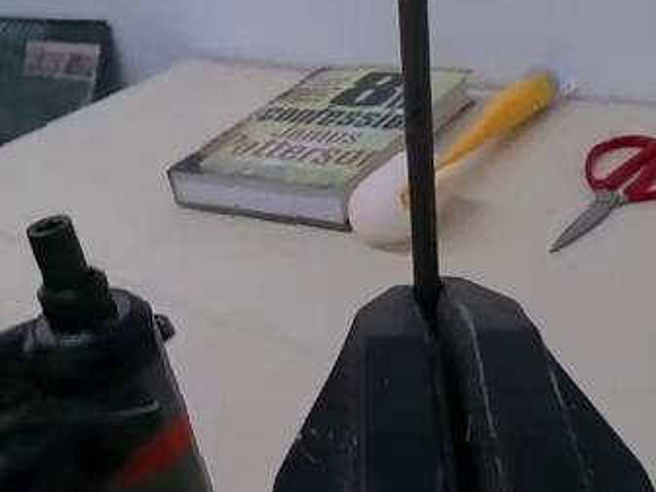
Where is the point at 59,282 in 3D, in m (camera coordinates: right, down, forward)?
(-0.071, 0.009, 0.204)

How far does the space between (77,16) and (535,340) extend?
3.762ft

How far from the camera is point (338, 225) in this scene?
55.4 cm

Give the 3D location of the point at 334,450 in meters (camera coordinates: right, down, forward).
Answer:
(0.001, 0.017, 0.066)

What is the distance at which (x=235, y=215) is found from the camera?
602mm

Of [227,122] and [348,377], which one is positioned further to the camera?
[227,122]

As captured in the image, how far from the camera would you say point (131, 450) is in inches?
8.39

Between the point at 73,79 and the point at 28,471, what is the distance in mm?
997

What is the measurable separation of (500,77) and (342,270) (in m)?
0.309

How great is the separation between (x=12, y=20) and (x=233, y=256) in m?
0.852

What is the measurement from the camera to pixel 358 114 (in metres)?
0.646

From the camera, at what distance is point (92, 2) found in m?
1.064

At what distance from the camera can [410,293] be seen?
0.091m

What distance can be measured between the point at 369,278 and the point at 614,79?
0.312m

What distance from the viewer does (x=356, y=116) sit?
25.46 inches

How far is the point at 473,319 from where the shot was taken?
0.079m

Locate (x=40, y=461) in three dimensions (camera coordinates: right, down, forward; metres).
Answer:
(-0.074, 0.055, 0.198)

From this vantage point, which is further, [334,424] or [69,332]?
[69,332]

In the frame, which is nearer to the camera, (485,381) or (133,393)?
(485,381)

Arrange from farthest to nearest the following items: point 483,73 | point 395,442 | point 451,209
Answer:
point 483,73 > point 451,209 > point 395,442

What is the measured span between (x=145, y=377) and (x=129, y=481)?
0.031 metres

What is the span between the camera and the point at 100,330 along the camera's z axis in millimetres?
206

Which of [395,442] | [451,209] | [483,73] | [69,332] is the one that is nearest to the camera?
[395,442]
